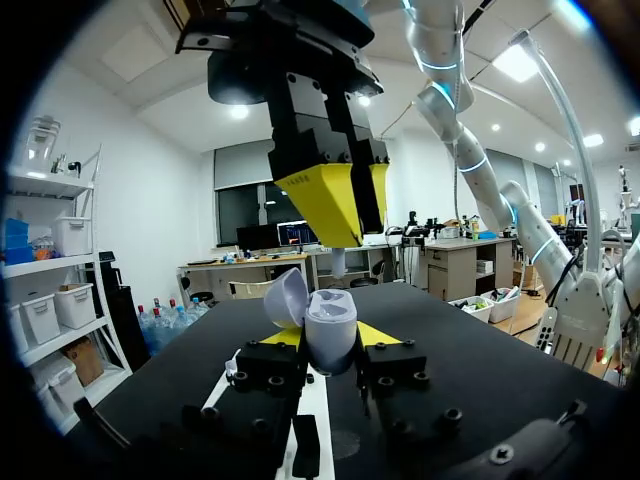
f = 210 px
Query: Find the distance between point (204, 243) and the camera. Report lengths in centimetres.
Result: 278.0 cm
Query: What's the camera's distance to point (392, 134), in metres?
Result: 2.902 m
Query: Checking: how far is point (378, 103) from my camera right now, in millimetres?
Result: 2064 mm
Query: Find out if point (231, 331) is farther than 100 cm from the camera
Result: no
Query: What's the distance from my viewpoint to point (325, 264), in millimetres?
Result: 2808 mm
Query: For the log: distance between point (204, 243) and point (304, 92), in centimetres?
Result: 330.1 cm
